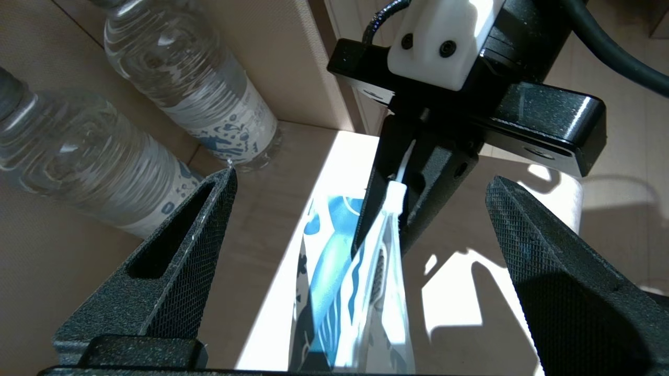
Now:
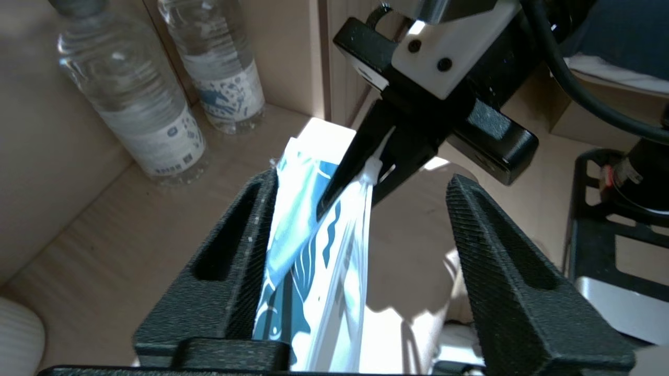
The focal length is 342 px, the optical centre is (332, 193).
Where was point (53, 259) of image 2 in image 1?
hidden
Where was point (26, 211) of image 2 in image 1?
[49, 318]
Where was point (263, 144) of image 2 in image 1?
[286, 178]
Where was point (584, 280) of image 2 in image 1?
out of view
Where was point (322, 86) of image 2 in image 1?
[342, 97]
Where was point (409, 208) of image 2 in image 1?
[484, 246]
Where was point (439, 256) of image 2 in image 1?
hidden
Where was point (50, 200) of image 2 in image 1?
[72, 297]
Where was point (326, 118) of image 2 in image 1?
[356, 129]
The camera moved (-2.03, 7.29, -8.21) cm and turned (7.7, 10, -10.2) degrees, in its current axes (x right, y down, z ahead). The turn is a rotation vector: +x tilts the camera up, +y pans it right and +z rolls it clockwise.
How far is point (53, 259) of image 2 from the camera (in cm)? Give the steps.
In image 1: hidden, so can't triangulate
Depth by eye ≈ 31.4 cm
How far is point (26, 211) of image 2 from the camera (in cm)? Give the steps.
In image 1: (49, 318)
Lens distortion: small
Corrected for the turn = (49, 318) rotated by (-7.7, -10, 10.2) degrees = (-121, 331)
Shift in x = -121 - 26 = -147 px
Pixels from centre = -121 - 332 = -453 px
Depth = (focal length · move right - pixels from centre · move ahead) / shift = (342 · (-2.03) - (-453) · (-8.21)) / (-147) = (-694.26 - 3719.13) / (-147) = -4413.39 / (-147) = 30.0 cm
